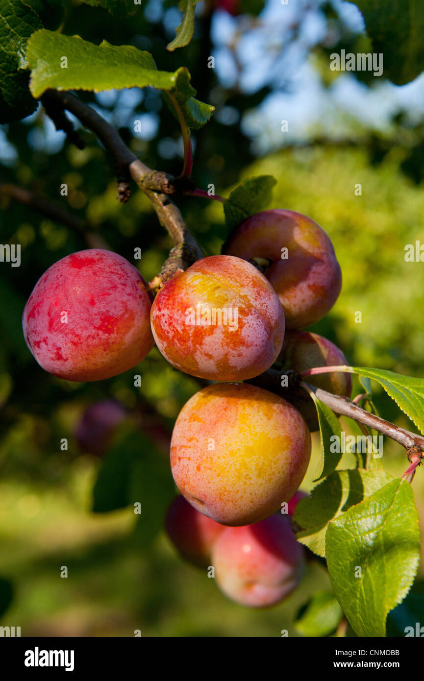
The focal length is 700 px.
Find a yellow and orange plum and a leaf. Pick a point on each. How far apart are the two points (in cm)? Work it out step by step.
Yellow and orange plum: pixel (238, 453), depth ≈ 22.2 cm
Leaf: pixel (106, 71), depth ≈ 19.5 cm
Gap in the image plane ≈ 11.7 cm
Depth gap = 22.2 - 19.5 = 2.7 cm
Straight-line distance = sqrt(gap in the image plane^2 + depth gap^2) = sqrt(11.7^2 + 2.7^2) = 12.0 cm
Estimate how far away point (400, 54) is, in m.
0.290
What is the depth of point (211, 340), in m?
0.209
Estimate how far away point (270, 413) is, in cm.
22.6
